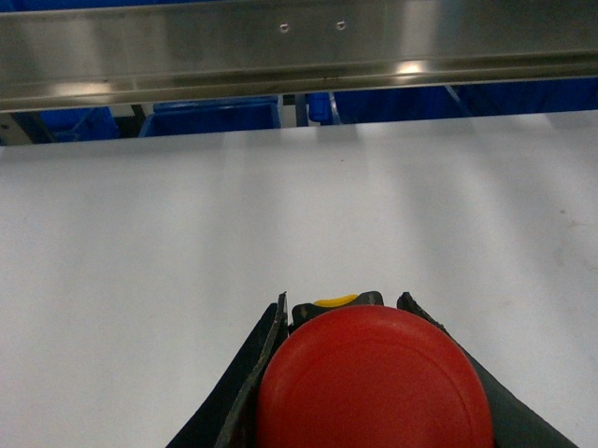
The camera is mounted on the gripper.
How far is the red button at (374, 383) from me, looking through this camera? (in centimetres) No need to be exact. 6 centimetres
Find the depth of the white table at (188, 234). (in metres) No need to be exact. 0.42 metres
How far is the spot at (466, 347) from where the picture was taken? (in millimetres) 333 millimetres
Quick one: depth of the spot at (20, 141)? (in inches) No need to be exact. 25 inches
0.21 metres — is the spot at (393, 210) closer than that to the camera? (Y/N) N
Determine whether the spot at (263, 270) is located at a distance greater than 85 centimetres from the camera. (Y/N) N
